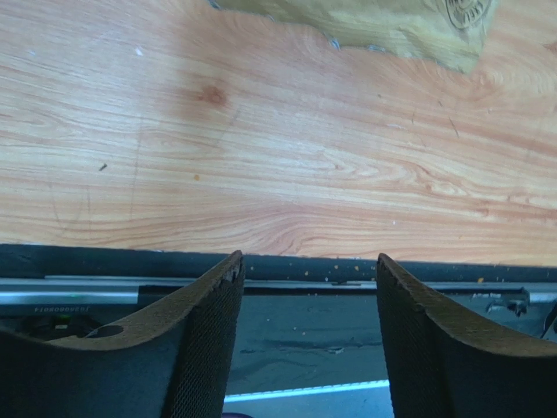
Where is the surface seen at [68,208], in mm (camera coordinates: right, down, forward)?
(-134, 0, 253)

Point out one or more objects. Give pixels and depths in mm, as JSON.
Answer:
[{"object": "black rail", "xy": [458, 269], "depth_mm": 366}]

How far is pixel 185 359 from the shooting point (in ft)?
0.27

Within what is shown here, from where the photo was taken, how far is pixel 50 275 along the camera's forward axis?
0.29 metres

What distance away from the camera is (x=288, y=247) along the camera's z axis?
1.000ft

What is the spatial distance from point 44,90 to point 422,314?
23.0 centimetres

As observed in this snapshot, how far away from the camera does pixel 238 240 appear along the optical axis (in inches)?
11.49

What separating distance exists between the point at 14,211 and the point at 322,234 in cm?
20.9

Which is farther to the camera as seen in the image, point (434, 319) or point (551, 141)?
point (551, 141)

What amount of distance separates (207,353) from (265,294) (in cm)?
22.4

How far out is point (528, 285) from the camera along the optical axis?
412 millimetres

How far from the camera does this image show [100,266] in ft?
0.96

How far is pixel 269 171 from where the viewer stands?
0.27 meters

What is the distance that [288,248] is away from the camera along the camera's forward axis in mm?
306

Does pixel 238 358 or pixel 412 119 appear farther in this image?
pixel 238 358

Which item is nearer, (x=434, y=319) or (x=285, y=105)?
(x=434, y=319)

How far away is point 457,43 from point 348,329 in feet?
0.86

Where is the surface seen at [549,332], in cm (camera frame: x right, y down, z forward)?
(33.7, 15.4, 43.5)
